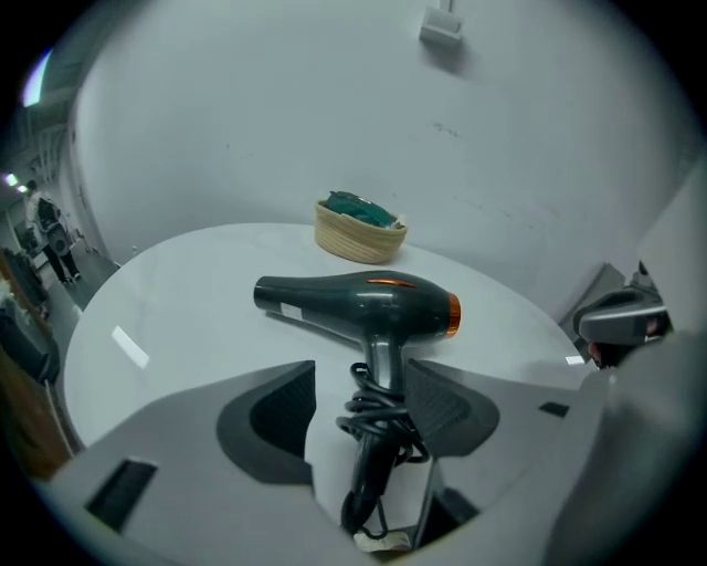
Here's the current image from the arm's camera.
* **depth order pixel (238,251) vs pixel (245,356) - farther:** pixel (238,251)
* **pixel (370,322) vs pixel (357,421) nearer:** pixel (357,421)
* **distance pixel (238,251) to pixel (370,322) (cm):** 32.4
